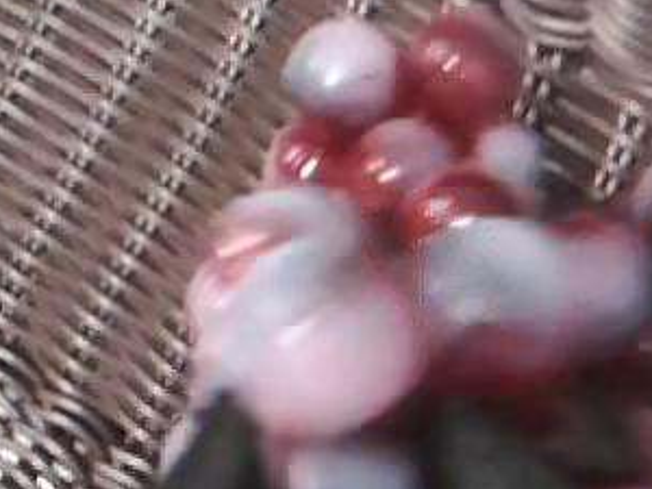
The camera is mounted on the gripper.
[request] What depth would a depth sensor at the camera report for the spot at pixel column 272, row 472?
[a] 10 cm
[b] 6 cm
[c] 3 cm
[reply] a
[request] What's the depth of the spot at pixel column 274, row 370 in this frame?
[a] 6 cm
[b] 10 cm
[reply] b
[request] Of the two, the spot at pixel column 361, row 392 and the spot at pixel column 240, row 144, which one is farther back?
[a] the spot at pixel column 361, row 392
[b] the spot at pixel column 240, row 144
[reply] b
